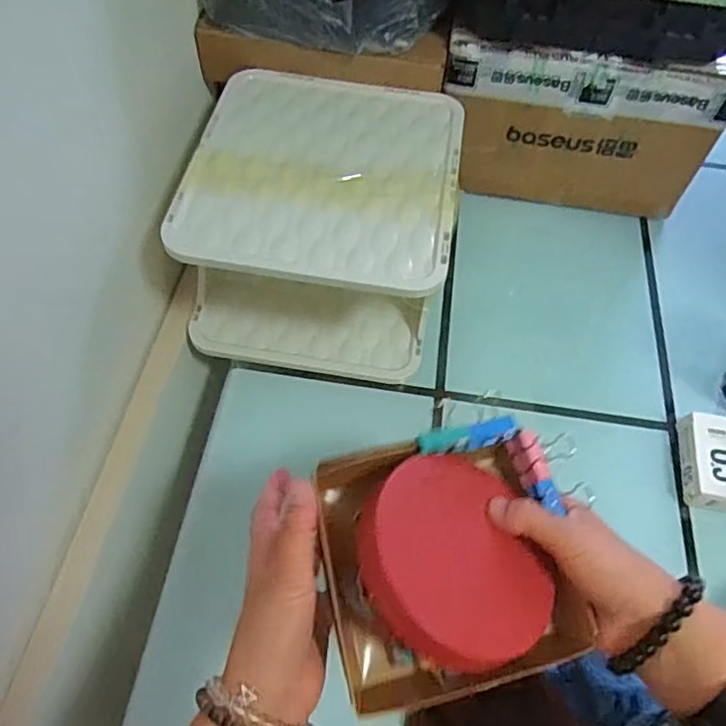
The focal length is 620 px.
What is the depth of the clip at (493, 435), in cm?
38.9
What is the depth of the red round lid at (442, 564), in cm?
34.4
